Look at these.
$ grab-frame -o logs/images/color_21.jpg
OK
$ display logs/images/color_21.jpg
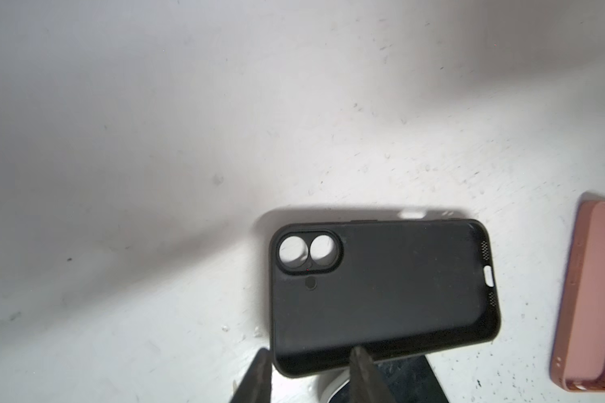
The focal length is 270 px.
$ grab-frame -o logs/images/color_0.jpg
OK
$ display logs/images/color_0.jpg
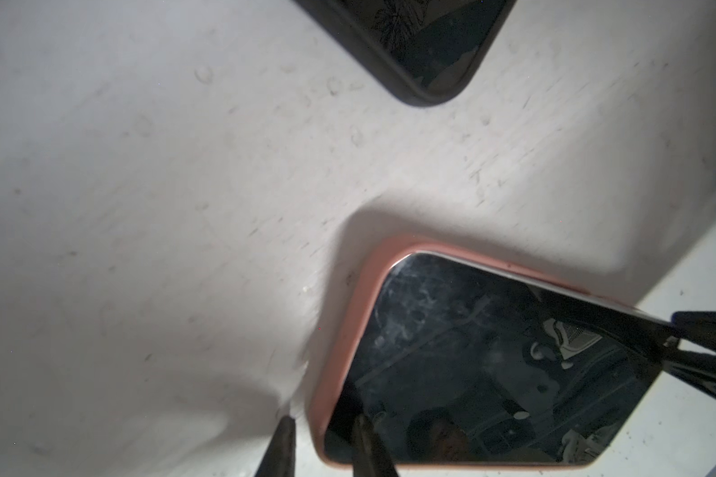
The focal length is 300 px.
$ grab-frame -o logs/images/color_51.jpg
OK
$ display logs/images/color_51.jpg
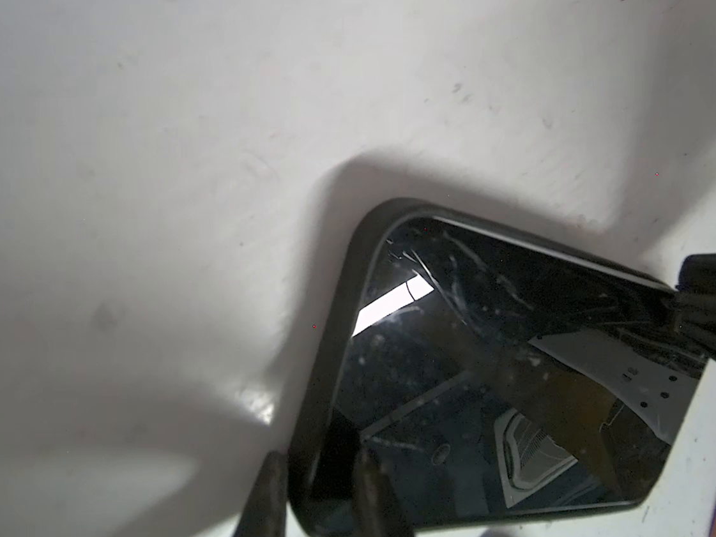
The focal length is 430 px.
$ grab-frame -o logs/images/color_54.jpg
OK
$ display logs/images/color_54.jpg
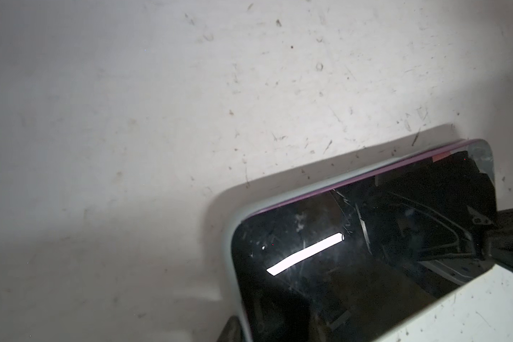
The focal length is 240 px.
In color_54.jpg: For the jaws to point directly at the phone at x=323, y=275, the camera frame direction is up.
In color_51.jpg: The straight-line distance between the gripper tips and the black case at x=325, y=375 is 0.8 inches.
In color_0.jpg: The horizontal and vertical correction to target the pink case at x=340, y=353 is 0.2 inches right and 1.0 inches up.
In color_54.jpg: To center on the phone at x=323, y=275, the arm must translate right.
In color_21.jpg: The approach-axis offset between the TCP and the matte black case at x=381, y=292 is 2.5 inches.
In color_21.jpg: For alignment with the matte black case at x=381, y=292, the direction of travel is right.
